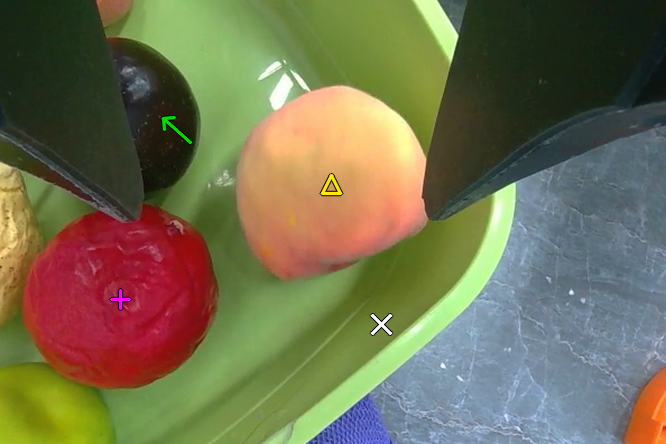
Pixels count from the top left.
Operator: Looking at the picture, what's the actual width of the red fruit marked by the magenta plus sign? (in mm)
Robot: About 72 mm, judging by the image.
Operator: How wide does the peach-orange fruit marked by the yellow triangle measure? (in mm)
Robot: Looks like 74 mm.
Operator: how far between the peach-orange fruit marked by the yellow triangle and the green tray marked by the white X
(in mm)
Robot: ~55 mm
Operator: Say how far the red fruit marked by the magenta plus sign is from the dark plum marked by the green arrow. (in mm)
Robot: They're about 74 mm apart.
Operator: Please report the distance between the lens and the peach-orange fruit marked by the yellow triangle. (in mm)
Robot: Roughly 171 mm from the viewpoint.
